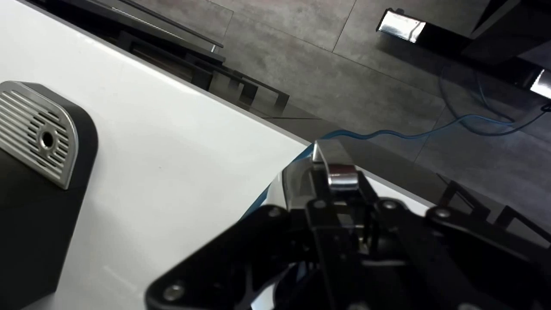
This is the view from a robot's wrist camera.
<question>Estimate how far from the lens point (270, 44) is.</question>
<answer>~130 cm</answer>
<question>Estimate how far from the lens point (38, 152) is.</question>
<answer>~50 cm</answer>
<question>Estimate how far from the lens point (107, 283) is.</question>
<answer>~54 cm</answer>
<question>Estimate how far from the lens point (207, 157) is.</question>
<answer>~46 cm</answer>
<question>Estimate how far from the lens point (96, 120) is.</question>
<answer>~51 cm</answer>
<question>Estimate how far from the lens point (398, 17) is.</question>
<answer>~103 cm</answer>
